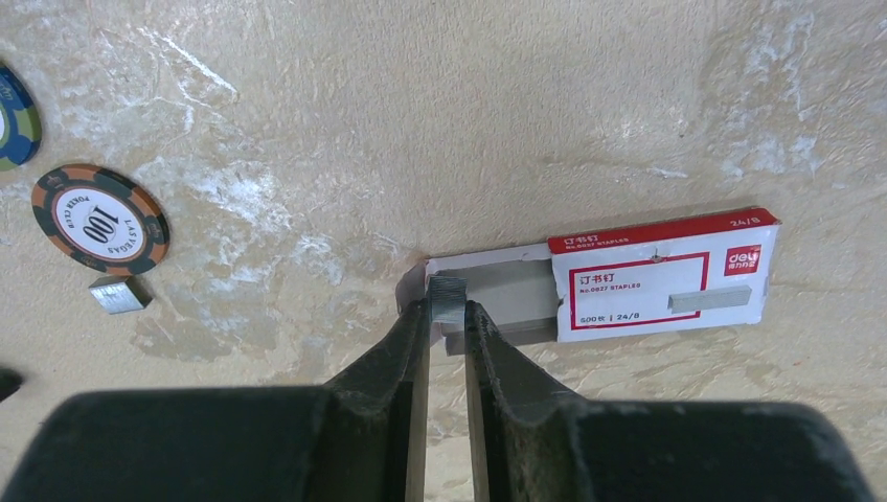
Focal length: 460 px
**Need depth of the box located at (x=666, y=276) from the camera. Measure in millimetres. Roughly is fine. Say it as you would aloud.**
one hundred forty-two millimetres

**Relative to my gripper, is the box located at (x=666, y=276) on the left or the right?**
right

